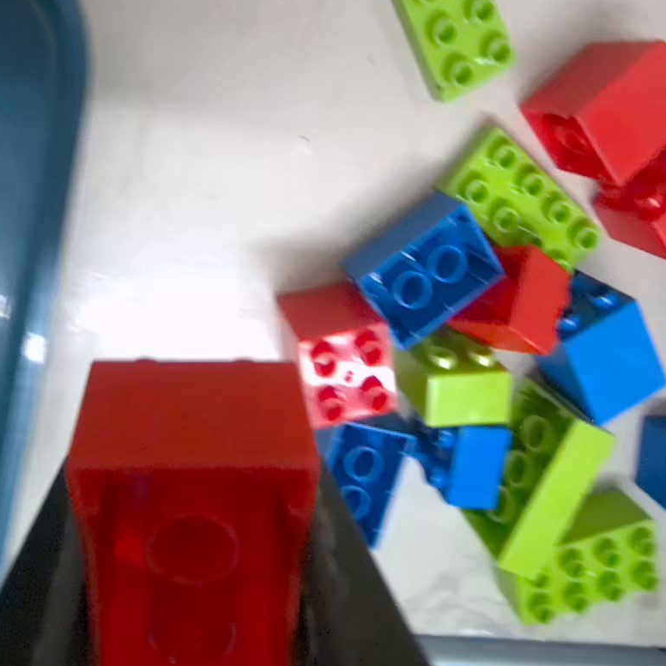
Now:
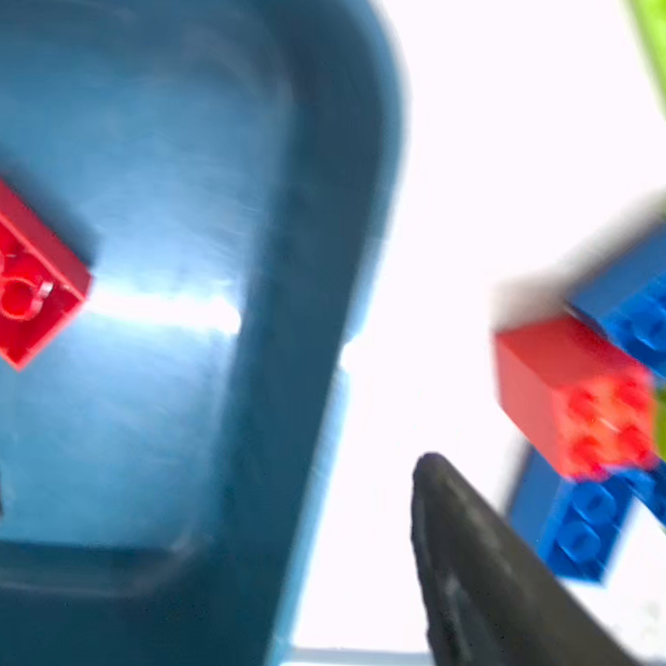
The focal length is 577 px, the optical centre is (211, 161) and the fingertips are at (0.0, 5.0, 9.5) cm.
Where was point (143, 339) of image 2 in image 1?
out of view
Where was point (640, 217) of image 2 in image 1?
[413, 189]
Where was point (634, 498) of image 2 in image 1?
[405, 458]
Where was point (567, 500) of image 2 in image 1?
[335, 457]
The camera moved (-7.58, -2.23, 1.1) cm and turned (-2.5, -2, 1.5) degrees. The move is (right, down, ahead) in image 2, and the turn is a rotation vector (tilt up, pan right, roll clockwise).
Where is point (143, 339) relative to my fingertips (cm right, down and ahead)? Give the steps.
In image 1: out of view, so can't triangulate
Depth: about 21.1 cm
Right of the camera: about -2.5 cm
Down from the camera: about 6.1 cm
From the fingertips = (right, down, depth) - fingertips = (-2.5, 6.1, 21.1) - (0.0, 5.0, 9.5) = (-2.5, 1.1, 11.6) cm
Between the fingers? no
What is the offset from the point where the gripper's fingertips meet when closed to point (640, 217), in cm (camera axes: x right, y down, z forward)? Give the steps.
In image 1: (413, 189)
Lens distortion: small
With the camera's turn undone = (413, 189) rotated by (2.5, 2, -1.5) degrees = (436, 158)
Shift in x = 436 - 640 = -204 px
Pixels from centre = 436 - 211 = 225 px
Depth = (focal length * move right - pixels from centre * move ahead) / shift = (577 * (-7.58) - 225 * 1.1) / (-204) = (-4373.66 - 247.5) / (-204) = -4621.16 / (-204) = 22.7 cm
Right of the camera = (x - centre x) * depth / focal length = (640 - 211) * 22.7 / 577 = 16.9 cm
Down from the camera = (y - centre y) * depth / focal length = (217 - 161) * 22.7 / 577 = 2.2 cm
From the fingertips = (right, down, depth) - fingertips = (16.9, 2.2, 22.7) - (0.0, 5.0, 9.5) = (16.9, -2.8, 13.2) cm
Between the fingers? no
